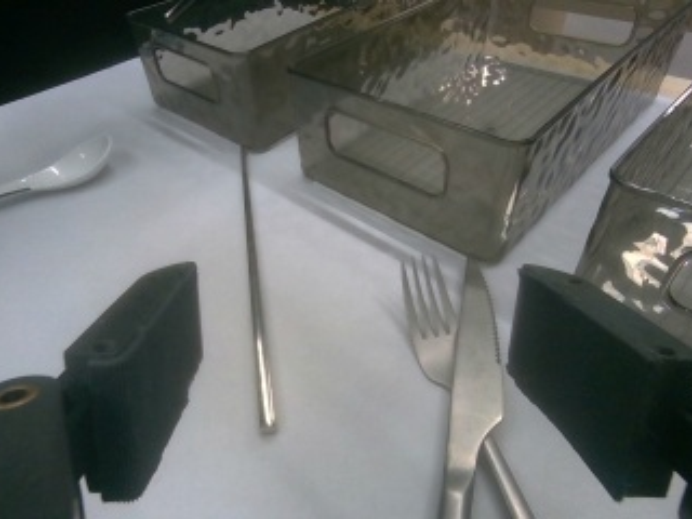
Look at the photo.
[request] how far away is the knife at column 472, row 379 from the surface at column 569, row 489
In centimetres, please. Round it. Number only.
[reply] 5
[request] how far away is the surface at column 563, row 336 from the surface at column 208, row 35
In centimetres, please. Round it. Number only.
[reply] 45
[request] how far away is the surface at column 584, row 437 from the surface at column 78, row 124
In centimetres, please. Round it. Number only.
[reply] 45
[request] how far away is the surface at column 202, row 163 from the surface at column 37, row 169
In centimetres, please. Round it. Number only.
[reply] 14
